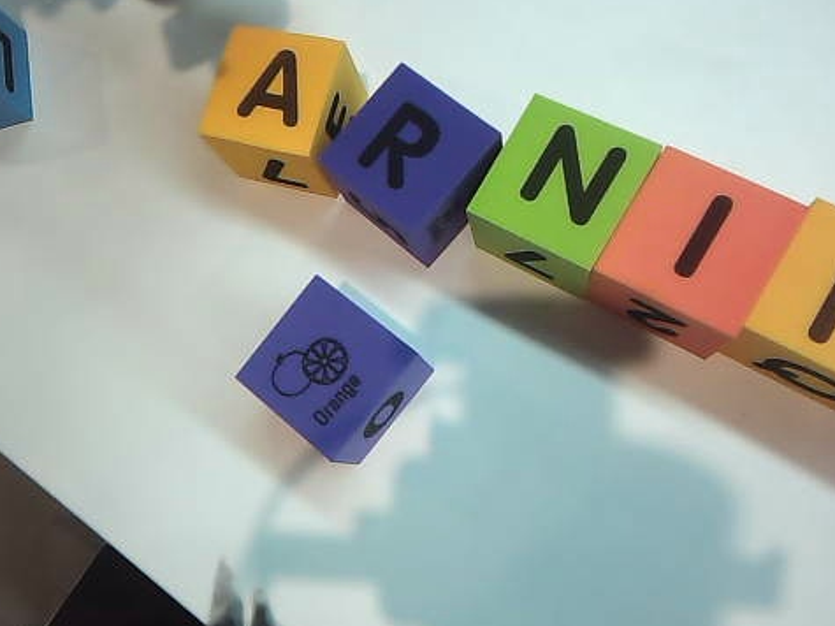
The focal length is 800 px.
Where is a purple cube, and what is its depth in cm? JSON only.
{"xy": [338, 377], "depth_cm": 30.6}
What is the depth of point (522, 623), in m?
0.321
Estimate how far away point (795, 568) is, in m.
0.300
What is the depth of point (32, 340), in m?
0.403
